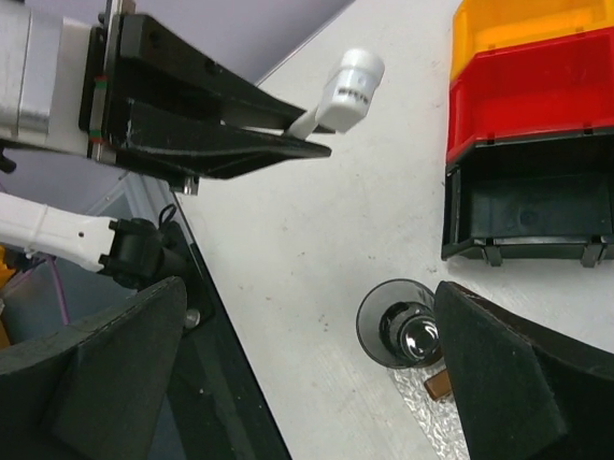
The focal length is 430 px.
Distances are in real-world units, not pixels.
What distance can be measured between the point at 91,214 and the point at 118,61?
0.748 metres

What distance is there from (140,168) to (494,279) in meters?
0.390

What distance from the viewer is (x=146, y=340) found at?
11.4 centimetres

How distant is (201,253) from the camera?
687mm

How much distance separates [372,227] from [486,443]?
18.32 inches

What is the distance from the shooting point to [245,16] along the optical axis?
0.736 metres

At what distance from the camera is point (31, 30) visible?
15.7cm

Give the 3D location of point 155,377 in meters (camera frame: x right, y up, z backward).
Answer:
(-0.043, -0.042, -0.120)

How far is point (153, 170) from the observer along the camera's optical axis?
0.247 m

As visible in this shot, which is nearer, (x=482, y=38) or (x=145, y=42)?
(x=145, y=42)

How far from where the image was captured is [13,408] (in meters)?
0.064

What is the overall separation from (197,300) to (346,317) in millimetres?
241

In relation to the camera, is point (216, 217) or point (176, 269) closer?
point (176, 269)

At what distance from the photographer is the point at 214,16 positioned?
71.3cm

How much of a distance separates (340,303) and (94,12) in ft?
1.816

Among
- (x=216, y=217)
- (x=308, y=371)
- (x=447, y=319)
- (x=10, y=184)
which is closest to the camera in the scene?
(x=447, y=319)

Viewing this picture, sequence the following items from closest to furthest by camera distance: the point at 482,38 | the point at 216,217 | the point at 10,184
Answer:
1. the point at 482,38
2. the point at 216,217
3. the point at 10,184

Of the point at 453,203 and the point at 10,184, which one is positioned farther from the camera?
the point at 10,184

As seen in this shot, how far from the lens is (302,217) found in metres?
0.620

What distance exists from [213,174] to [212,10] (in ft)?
1.812

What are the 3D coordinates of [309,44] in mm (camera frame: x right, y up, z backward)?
(4, 329, -753)

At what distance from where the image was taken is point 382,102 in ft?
2.068

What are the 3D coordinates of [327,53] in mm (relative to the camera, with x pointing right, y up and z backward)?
(35, 302, -723)
